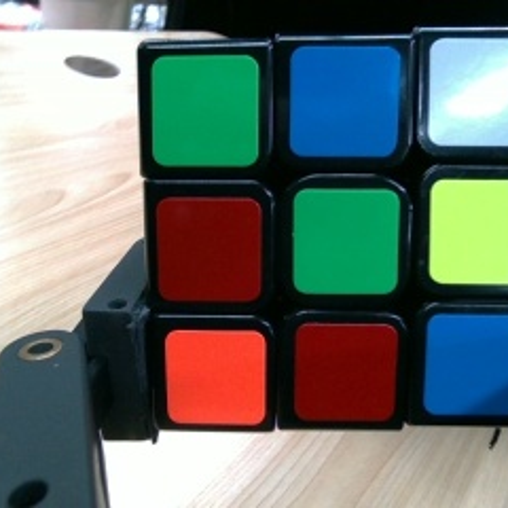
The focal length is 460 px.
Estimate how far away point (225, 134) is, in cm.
7.1
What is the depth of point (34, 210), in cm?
26.0
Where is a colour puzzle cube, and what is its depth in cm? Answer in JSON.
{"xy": [343, 174], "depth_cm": 7.1}
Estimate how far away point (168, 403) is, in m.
0.078
